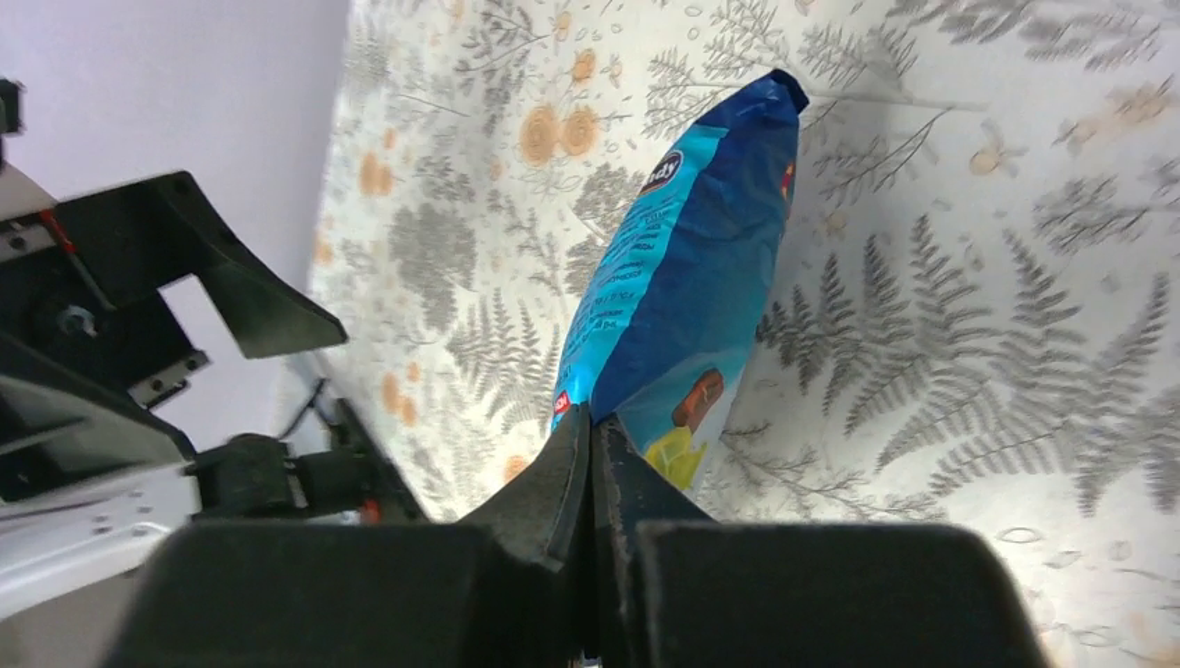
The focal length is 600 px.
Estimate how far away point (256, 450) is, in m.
0.53
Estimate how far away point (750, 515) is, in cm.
28.6
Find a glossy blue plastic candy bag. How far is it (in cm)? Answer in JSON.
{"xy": [670, 309], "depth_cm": 15.1}
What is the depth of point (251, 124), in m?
0.66
